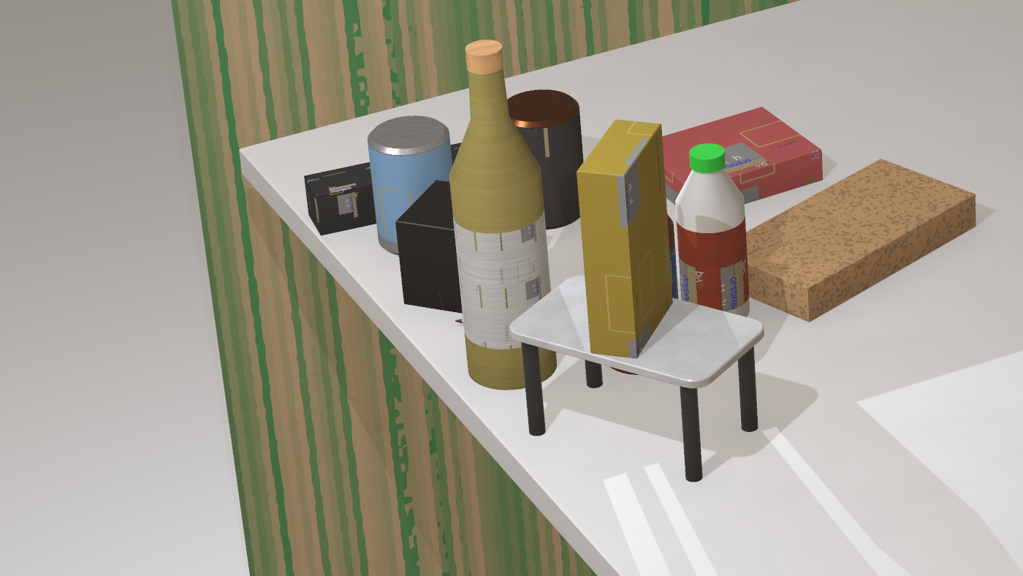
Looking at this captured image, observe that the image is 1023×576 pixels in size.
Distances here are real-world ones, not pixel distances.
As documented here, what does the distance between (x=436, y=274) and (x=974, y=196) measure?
487 mm

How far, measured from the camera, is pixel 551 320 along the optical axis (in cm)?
286.5

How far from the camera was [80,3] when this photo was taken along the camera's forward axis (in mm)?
5959

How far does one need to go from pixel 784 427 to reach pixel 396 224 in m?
0.412

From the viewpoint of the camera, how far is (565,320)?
9.393 feet

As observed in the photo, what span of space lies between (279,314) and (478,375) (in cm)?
69.9

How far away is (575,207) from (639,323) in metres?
0.427

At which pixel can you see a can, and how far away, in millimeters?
(405, 167), 3136 millimeters

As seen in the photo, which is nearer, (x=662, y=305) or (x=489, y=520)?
(x=662, y=305)

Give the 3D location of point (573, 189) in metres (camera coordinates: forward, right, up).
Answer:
(3.200, 0.057, 0.089)

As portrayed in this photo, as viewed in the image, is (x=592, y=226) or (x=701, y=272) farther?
(x=701, y=272)

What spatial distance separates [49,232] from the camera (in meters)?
5.234

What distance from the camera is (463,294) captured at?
2947 millimetres

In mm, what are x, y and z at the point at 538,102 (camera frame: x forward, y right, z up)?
(3192, 25, 168)

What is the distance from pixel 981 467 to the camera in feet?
9.196

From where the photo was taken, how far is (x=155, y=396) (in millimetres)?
4786

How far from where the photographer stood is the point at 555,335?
284.3 centimetres

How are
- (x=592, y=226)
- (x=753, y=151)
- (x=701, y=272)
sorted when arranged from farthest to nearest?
(x=753, y=151) > (x=701, y=272) > (x=592, y=226)
